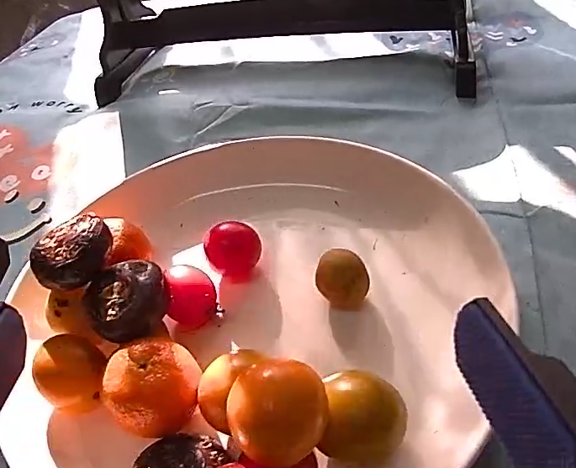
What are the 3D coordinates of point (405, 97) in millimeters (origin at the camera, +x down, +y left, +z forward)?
(-106, -95, 394)

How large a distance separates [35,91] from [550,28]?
55.0cm

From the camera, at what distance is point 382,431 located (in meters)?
0.18

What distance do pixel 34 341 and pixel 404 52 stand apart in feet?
1.27

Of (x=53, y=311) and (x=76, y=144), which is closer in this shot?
(x=53, y=311)

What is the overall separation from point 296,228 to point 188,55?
0.960 ft

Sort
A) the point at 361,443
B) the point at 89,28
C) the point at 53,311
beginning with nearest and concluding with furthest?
1. the point at 361,443
2. the point at 53,311
3. the point at 89,28

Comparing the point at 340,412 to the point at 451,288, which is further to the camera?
the point at 451,288

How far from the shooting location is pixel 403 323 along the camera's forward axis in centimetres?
24.4

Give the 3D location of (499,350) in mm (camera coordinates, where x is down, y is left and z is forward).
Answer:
(24, -42, 97)

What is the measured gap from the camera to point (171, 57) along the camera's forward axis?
51.0 cm

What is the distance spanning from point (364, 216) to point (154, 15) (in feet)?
1.11

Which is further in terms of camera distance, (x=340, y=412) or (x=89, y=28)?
(x=89, y=28)

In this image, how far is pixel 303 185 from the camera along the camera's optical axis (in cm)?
31.3

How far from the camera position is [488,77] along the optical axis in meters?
0.40

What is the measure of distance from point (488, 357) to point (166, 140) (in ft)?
1.11

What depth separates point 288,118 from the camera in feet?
1.28

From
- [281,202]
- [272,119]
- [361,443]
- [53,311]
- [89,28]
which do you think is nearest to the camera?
[361,443]

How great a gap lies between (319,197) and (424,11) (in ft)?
0.76

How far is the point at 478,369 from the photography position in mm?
107

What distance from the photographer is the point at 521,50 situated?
0.41m

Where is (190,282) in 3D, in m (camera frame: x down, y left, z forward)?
(0.024, 0.047, 0.250)

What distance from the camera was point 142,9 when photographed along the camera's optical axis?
0.51 meters
